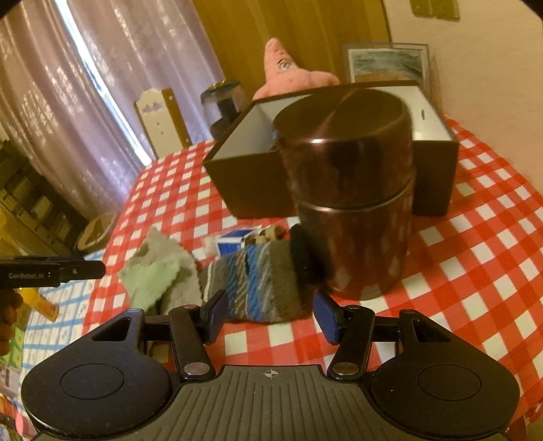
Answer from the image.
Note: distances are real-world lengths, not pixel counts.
Query: Between the point at x=120, y=89 and the point at x=386, y=245, how far is it?
Result: 172.9cm
Query: how far is the point at x=108, y=126 from the point at x=361, y=304 in real life
Result: 177.3cm
Query: Is the point at x=349, y=51 more distant from the camera than 100cm? (Y/N)
Result: N
Query: Camera-to-point at x=108, y=126 range?
Result: 132.5cm
